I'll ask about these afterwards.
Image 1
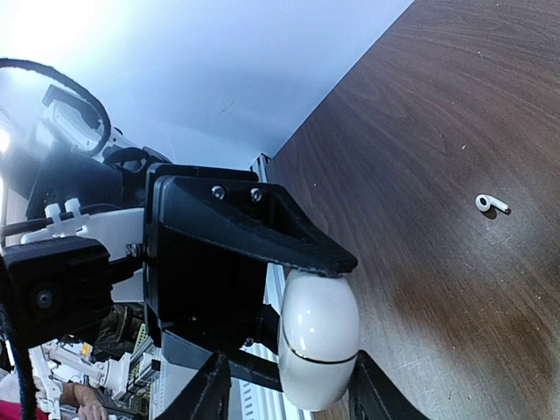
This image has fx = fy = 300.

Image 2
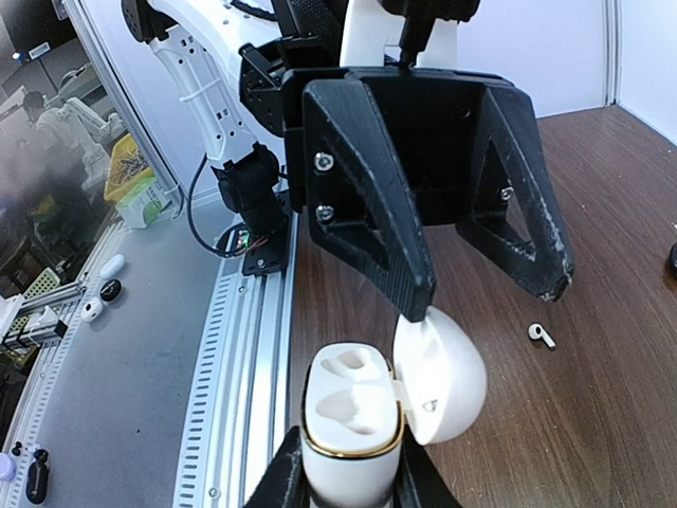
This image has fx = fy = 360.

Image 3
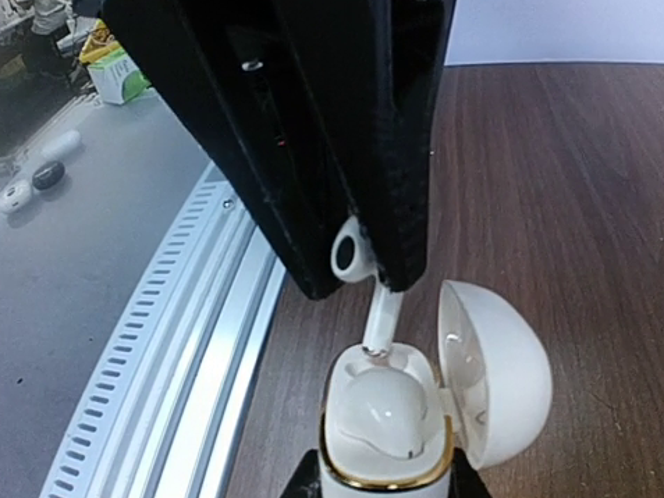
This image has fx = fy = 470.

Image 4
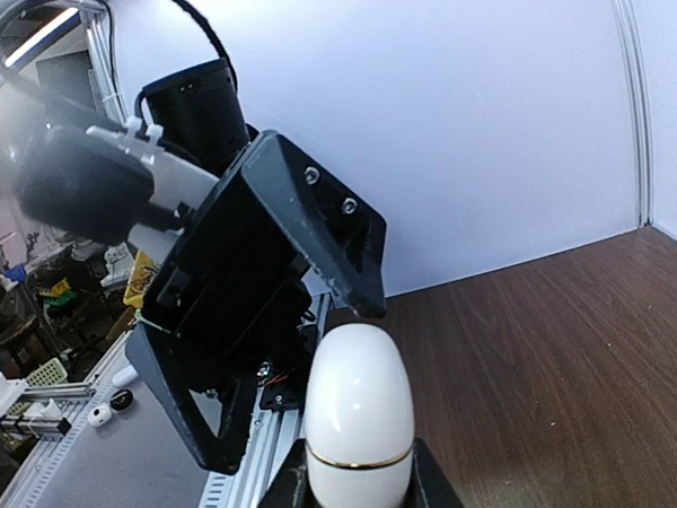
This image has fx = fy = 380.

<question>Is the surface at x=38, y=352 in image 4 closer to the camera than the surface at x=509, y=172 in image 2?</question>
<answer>no</answer>
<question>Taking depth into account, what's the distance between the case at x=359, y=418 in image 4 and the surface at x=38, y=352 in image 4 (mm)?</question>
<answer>3017 mm</answer>
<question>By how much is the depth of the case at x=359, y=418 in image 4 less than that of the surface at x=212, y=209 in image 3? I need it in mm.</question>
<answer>356 mm</answer>
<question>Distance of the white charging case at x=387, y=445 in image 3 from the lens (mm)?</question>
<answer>67 mm</answer>
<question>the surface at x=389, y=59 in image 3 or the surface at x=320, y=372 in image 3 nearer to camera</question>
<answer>the surface at x=389, y=59 in image 3</answer>
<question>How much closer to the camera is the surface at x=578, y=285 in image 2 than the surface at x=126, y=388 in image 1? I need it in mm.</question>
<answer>408 mm</answer>
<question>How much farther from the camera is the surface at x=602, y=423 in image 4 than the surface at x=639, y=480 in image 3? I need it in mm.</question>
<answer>128 mm</answer>
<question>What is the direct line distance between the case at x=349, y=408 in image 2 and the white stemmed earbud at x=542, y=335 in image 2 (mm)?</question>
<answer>311 mm</answer>
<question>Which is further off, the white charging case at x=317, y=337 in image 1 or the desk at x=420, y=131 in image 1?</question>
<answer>the desk</answer>
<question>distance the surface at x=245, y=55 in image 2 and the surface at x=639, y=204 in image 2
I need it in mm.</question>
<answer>514 mm</answer>
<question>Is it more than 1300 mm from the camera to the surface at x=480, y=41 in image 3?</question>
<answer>no</answer>
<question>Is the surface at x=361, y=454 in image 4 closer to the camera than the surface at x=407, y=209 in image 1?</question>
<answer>yes</answer>
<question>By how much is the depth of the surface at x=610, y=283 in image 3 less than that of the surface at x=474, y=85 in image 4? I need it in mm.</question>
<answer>323 mm</answer>
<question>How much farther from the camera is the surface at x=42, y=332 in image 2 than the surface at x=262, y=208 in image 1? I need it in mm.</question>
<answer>403 mm</answer>
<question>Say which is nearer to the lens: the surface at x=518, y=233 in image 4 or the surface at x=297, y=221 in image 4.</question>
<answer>the surface at x=297, y=221 in image 4</answer>
